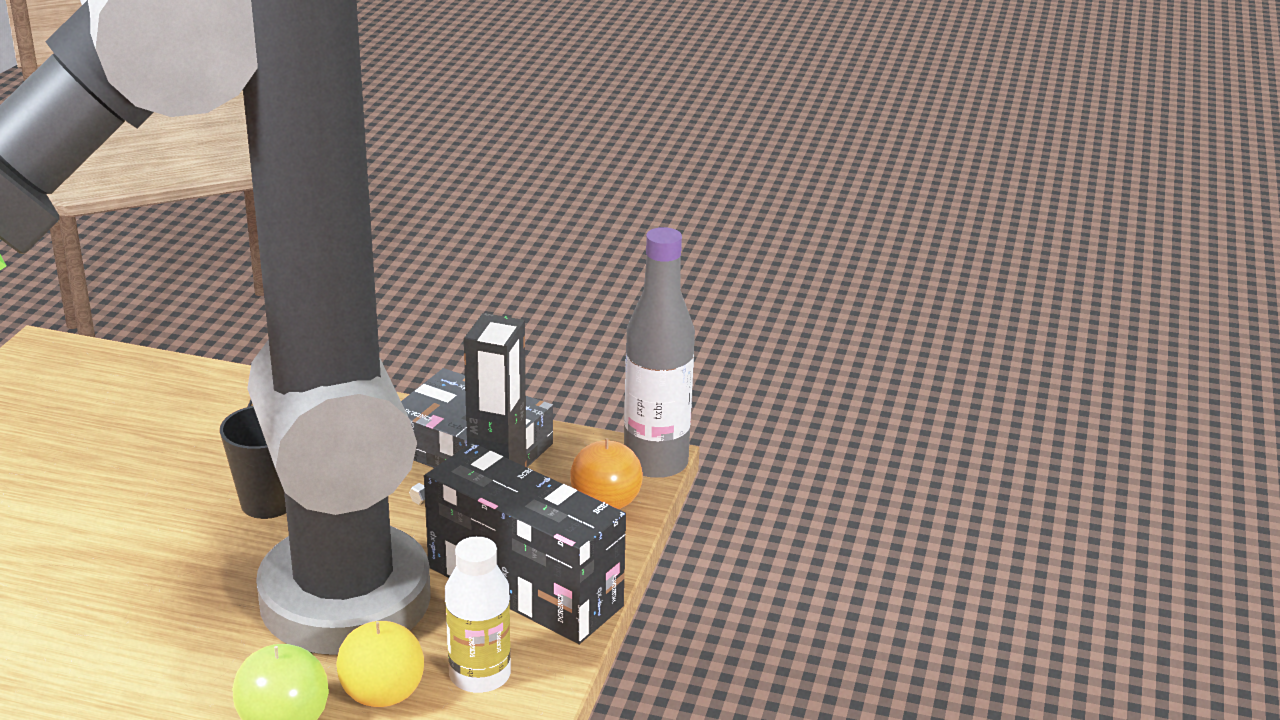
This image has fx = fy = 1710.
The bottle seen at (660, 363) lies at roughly 148 centimetres from the camera.
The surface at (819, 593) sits 279 centimetres from the camera.
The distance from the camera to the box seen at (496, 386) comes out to 140 centimetres.
